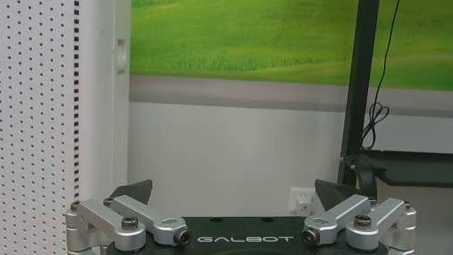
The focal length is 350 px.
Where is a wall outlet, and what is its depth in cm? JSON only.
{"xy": [302, 197], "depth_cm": 113.8}
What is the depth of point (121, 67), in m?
0.761
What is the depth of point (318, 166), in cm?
113.4
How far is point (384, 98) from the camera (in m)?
1.099
